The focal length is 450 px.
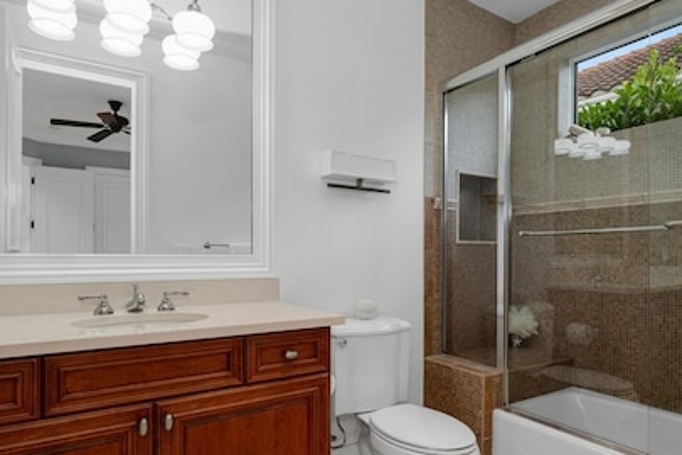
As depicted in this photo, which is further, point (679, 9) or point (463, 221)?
point (463, 221)

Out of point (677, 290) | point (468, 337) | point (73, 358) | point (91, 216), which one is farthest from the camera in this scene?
point (468, 337)

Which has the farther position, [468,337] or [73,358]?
[468,337]

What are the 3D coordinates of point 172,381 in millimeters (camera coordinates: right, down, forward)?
(-458, 424, 1206)

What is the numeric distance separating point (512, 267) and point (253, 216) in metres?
1.35

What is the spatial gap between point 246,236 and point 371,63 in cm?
112

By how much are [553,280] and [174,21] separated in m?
2.12

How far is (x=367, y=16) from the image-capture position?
238cm

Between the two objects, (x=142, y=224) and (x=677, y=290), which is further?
(x=677, y=290)

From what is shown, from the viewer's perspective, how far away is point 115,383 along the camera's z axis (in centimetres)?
114

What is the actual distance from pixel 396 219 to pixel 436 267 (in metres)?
0.40

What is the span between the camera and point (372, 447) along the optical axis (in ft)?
5.85

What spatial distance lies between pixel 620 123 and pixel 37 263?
2.65 m

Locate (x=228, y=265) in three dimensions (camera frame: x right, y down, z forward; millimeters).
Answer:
(-469, 165, 1878)

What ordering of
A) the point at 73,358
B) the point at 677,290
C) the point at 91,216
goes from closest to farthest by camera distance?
the point at 73,358
the point at 91,216
the point at 677,290

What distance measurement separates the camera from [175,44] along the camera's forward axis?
1.87 metres

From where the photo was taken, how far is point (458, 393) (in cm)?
224

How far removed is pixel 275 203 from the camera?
6.62 ft

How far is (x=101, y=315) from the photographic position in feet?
4.98

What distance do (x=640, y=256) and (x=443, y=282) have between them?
97cm

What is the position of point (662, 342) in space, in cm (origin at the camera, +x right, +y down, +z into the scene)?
(154, 56, 210)

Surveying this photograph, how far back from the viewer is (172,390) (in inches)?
47.3

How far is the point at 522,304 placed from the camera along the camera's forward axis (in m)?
2.30
